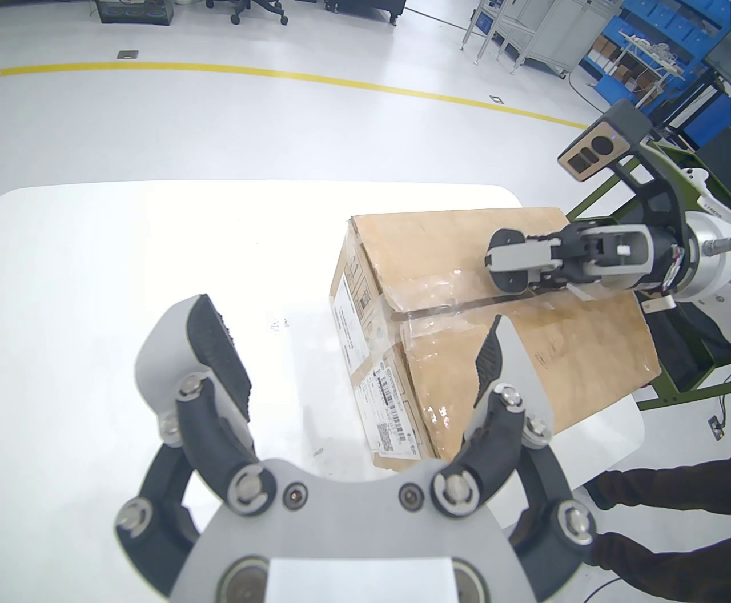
At what distance from the camera does the tape seen at (x=434, y=288) appear?
Answer: 24 cm.
Which of these two is further from the camera: pixel (x=487, y=63), pixel (x=271, y=128)?
Answer: Pixel (x=487, y=63).
please estimate depth for pixel (x=510, y=393)
Answer: 8 cm.
What's the z-distance of pixel (x=594, y=71) from the camera?
Answer: 367 cm.
What's the depth of pixel (x=585, y=57) in this frame?
Answer: 362 cm.
In terms of depth, which comes first from the camera: pixel (x=561, y=129) or pixel (x=438, y=120)?
Answer: Pixel (x=438, y=120).
